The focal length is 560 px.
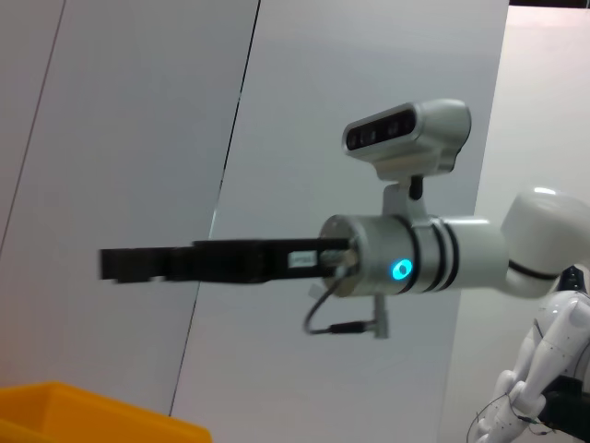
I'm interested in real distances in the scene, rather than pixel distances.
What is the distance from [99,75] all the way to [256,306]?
416mm

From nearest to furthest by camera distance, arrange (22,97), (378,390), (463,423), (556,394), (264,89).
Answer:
(22,97) → (378,390) → (264,89) → (556,394) → (463,423)

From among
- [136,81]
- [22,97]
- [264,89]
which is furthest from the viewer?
[264,89]

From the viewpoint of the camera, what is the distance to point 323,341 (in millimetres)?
837

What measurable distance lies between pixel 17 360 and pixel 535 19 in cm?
280.4

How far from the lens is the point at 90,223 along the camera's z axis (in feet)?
2.086

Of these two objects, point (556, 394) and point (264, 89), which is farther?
point (556, 394)

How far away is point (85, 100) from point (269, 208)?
0.356m

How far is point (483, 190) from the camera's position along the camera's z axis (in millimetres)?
2601

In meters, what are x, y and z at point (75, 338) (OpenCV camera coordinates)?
(-0.242, 0.129, 0.642)

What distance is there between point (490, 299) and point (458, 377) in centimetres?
37.0

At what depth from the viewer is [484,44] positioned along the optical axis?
839 mm

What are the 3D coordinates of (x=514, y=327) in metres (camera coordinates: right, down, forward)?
(0.979, 0.445, 2.455)

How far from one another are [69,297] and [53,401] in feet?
0.370

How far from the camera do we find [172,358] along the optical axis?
0.860m

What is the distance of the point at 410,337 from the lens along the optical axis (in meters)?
0.808

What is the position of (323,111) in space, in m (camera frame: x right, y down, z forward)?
(0.054, -0.178, 0.885)

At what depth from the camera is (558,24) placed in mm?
2671

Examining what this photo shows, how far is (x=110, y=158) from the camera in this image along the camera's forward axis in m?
0.649

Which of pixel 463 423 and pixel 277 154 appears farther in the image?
pixel 463 423

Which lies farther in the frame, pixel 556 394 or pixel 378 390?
pixel 556 394

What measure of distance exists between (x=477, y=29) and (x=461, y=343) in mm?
1920

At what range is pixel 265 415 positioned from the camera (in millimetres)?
842
